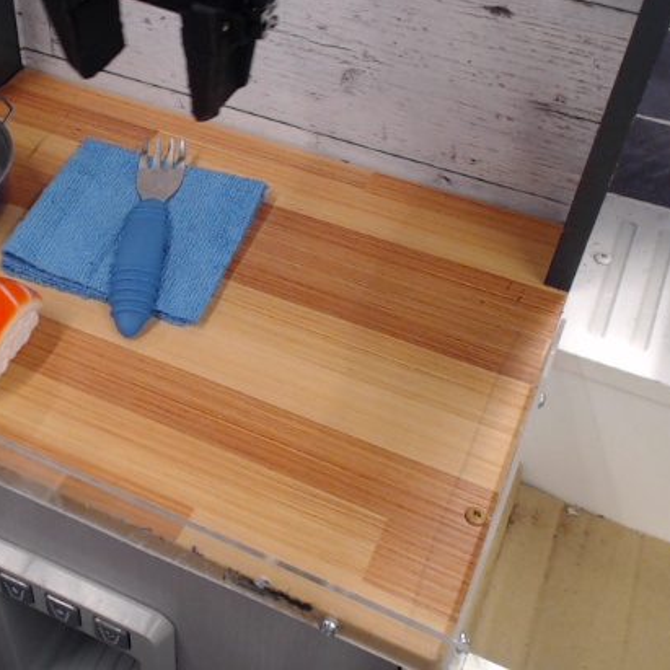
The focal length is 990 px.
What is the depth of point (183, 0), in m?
0.34
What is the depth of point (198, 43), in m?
0.33
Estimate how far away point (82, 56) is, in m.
0.38
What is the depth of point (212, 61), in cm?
33.4
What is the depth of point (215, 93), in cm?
34.7
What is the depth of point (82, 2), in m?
0.36
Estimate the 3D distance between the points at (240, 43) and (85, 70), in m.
0.07
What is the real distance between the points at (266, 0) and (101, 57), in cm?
8.8
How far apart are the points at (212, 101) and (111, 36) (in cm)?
6.3
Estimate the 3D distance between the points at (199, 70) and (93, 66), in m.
0.06
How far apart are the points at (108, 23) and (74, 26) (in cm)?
2.1
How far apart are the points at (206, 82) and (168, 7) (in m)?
0.03
